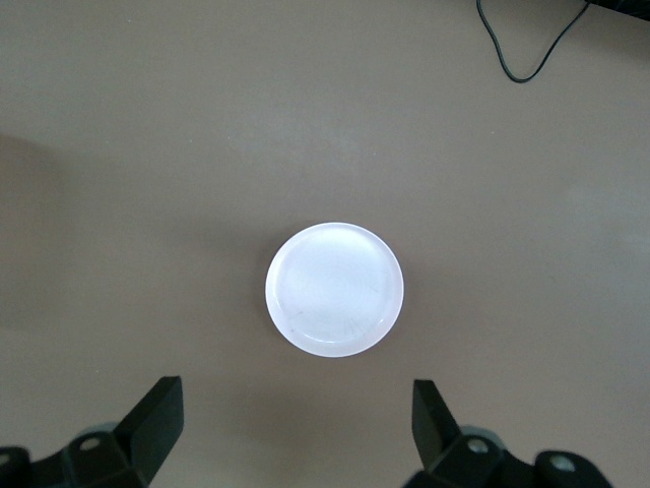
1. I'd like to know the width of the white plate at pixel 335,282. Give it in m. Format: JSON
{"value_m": 0.184}
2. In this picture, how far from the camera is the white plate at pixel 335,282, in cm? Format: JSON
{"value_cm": 53.8}
